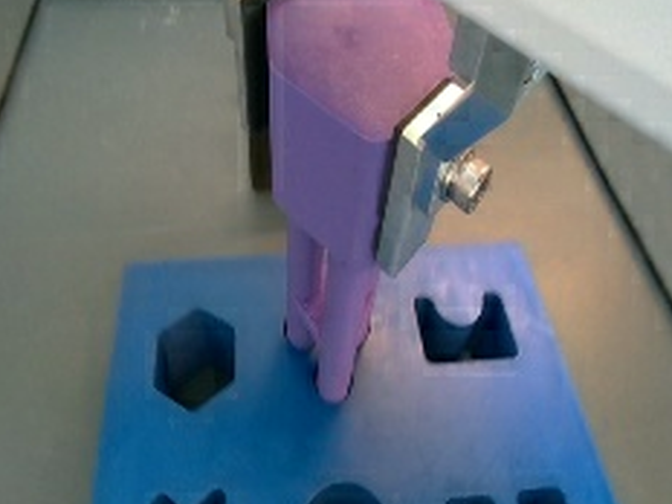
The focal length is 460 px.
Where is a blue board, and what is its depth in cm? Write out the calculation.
Pixel: (462, 456)
Opposite edges: (102, 438), (589, 438)
Size in pixels = 589 - 102 = 487 px
True size ≈ 22.7 cm
Depth = focal length · true size / size in pixels = 460 · 22.7 / 487 = 21.4 cm
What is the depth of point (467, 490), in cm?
20.1
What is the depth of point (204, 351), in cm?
26.4
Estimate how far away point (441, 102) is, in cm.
12.3
